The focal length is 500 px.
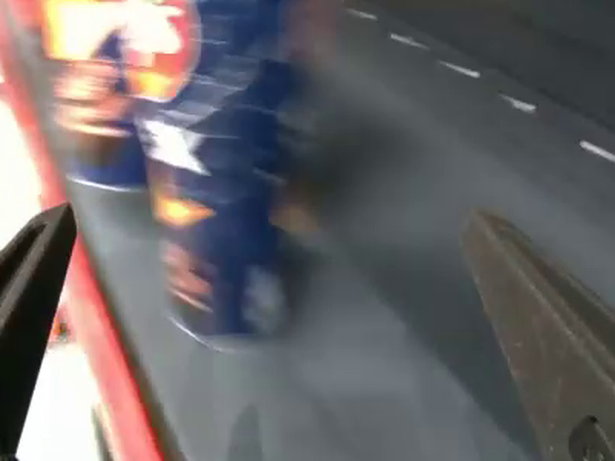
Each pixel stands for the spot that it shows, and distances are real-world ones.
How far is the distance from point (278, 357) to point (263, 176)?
0.100 meters

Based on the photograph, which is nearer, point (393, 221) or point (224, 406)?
point (224, 406)

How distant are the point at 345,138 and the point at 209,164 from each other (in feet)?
0.744

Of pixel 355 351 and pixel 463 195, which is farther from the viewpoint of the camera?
pixel 463 195

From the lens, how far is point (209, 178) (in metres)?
0.197

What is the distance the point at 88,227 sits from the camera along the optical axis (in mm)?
314

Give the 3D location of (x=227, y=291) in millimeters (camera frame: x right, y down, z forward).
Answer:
(-38, 29, 235)

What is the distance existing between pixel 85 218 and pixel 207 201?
159 mm

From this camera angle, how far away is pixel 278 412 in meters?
0.233

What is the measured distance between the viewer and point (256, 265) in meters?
0.230

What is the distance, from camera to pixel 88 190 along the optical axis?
33.8cm

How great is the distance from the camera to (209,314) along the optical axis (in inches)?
9.63

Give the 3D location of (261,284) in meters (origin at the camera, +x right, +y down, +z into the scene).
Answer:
(-0.023, 0.026, 0.240)

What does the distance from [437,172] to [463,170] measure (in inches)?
0.71

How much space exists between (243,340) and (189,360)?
2.9 centimetres

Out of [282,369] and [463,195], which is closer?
[282,369]

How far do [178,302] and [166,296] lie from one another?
0.027m

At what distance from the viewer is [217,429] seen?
225 mm

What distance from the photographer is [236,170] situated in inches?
7.70

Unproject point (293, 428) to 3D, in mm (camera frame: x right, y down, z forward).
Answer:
(-7, 90, 228)

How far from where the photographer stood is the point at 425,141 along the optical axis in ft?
1.304
